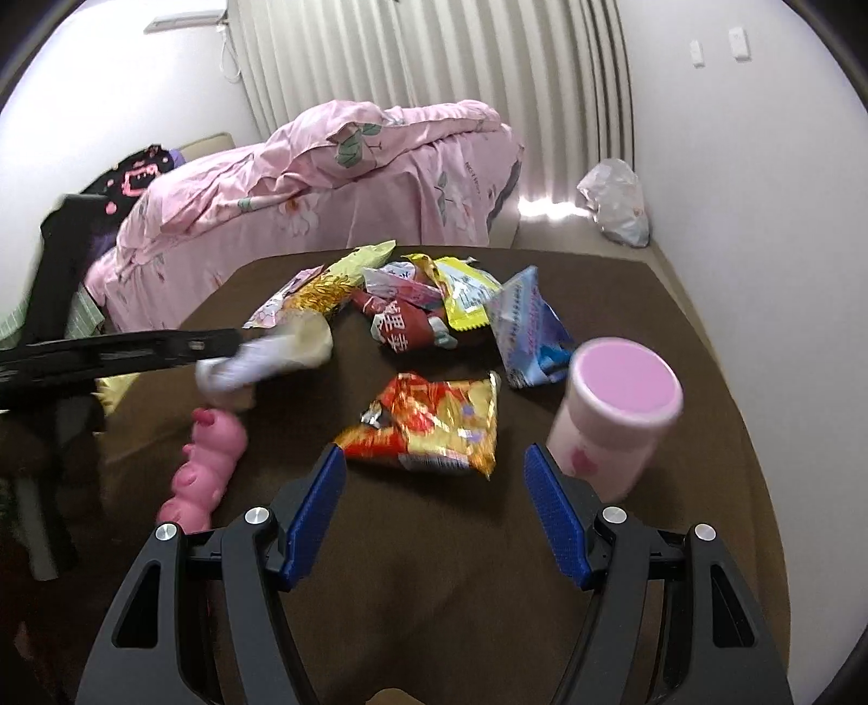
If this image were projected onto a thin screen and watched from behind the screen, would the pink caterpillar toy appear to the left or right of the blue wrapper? Right.
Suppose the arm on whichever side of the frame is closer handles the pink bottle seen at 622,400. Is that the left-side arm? No.
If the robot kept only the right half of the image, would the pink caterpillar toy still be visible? No.
